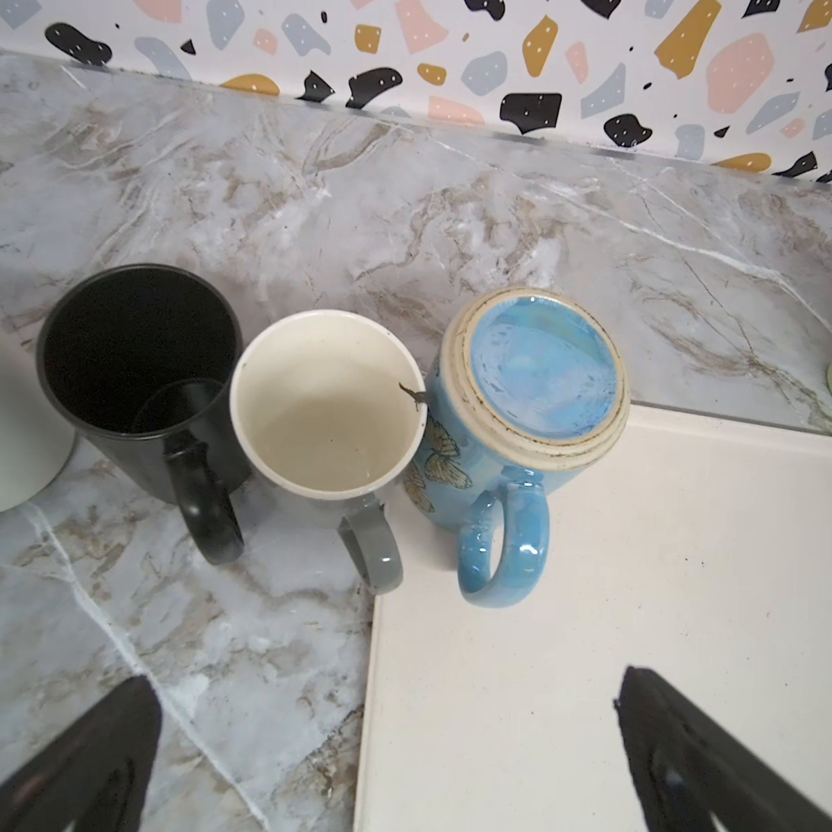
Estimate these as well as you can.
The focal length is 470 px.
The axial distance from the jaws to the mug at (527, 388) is 11.2 centimetres.
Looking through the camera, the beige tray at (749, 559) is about 29.9 centimetres away.
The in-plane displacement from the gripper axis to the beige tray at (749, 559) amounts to 22.9 centimetres right and 11.4 centimetres down.
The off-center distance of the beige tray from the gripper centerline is 22.9 centimetres right.
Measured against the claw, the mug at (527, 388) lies right.
